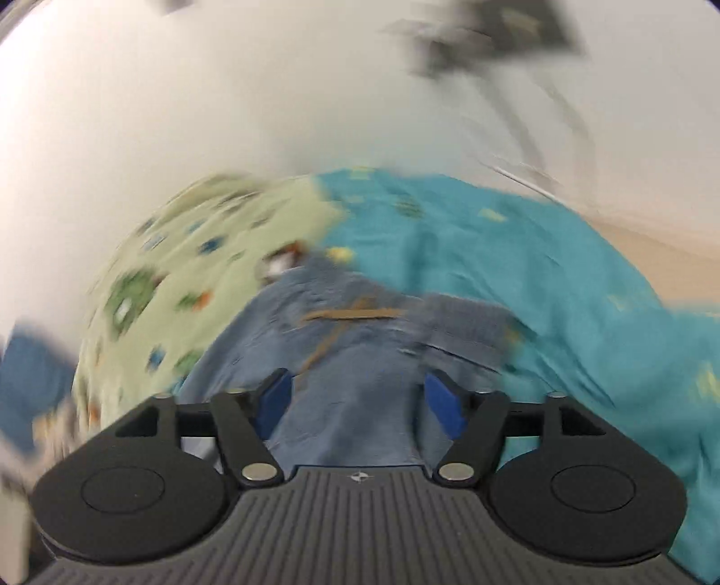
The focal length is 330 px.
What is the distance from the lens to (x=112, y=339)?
0.63 metres

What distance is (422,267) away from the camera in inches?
15.05

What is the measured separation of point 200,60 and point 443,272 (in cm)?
118.9

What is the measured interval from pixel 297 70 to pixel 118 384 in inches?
31.68

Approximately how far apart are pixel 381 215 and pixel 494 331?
340mm

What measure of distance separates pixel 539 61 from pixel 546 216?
0.552ft

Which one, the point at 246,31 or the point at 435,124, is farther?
the point at 246,31

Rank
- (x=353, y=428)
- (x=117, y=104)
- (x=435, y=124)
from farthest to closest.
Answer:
(x=117, y=104)
(x=435, y=124)
(x=353, y=428)

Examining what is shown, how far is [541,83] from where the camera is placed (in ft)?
0.87

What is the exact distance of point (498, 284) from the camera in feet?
0.96

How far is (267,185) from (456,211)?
0.88m

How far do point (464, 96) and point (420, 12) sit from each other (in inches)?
4.97

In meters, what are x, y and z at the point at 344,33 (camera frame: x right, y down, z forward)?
(-0.028, -0.403, 0.406)

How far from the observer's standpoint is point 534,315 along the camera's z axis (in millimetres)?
248

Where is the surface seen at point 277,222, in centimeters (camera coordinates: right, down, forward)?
(-15.8, -13.3, 60.7)

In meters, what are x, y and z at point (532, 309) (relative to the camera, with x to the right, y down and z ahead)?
(0.141, 0.013, 0.254)

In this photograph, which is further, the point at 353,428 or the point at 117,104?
the point at 117,104

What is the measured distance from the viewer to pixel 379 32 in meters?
0.36

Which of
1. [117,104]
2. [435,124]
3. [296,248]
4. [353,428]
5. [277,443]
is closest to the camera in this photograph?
[353,428]

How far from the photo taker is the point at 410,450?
0.751 feet

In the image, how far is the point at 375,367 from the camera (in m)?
0.27

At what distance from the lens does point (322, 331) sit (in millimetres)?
376

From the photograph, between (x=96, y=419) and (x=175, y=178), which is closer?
(x=96, y=419)
